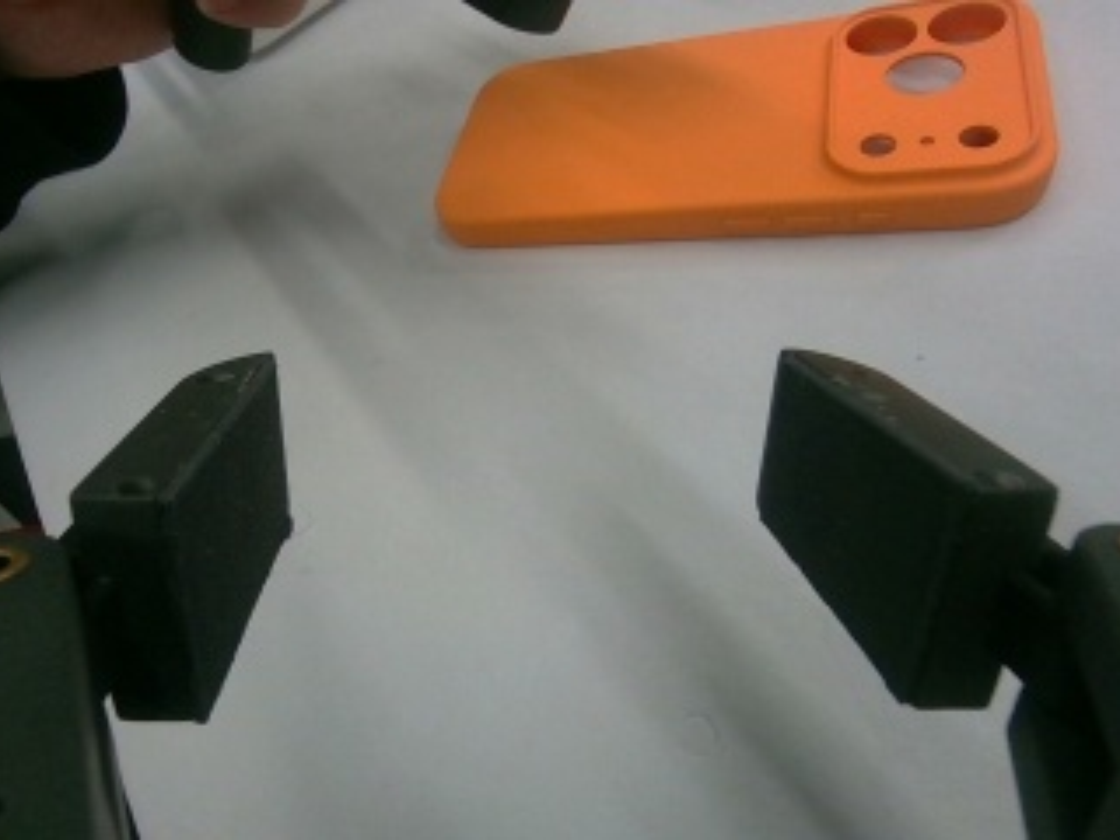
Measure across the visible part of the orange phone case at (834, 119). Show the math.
Actual span: about 15.1 cm
Opposite edges: (459, 139), (1050, 108)
Apparent span = sqrt((1050 - 459)^2 + (139 - 108)^2) = 592 px
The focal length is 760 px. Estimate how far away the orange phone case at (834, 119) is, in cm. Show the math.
Depth = focal length * actual span / apparent span = 760 * 15.1 / 592 = 19.4 cm
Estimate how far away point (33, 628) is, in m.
0.06
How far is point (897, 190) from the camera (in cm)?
17.1
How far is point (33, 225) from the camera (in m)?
0.34
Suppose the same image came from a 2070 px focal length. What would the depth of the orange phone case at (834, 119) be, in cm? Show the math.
Depth = focal length * actual span / apparent span = 2070 * 15.1 / 592 = 52.8 cm
